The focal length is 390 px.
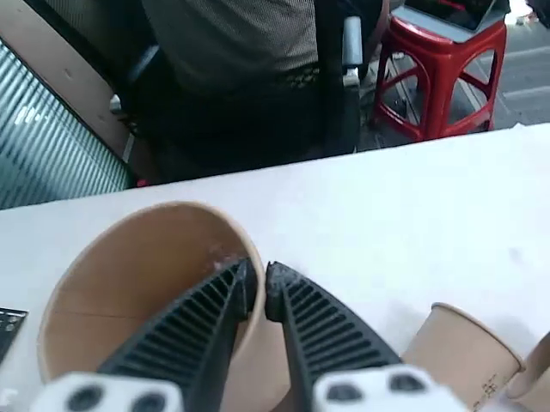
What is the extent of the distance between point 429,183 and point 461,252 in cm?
8.7

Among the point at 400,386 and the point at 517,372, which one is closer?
the point at 400,386

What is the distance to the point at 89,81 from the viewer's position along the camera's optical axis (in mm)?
1171

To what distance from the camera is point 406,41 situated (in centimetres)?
101.9

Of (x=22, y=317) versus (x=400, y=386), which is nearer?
(x=400, y=386)

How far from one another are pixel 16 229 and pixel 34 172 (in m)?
0.469

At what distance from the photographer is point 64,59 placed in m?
1.078

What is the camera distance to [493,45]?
100.9 centimetres

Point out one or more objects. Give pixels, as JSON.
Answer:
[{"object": "paper cup", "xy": [129, 292]}]

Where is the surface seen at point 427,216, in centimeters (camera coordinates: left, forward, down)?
(-15.1, 40.4, 1.1)

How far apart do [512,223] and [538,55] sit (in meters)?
1.438

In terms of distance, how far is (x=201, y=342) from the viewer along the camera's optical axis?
0.309ft

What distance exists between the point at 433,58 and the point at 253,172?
0.726 m

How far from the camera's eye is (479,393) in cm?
26.2

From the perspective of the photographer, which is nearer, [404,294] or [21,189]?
[404,294]

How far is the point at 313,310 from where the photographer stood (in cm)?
10.5

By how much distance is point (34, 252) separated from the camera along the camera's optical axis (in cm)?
47.3

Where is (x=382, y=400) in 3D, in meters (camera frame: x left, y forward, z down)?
(-0.018, 0.071, 0.035)
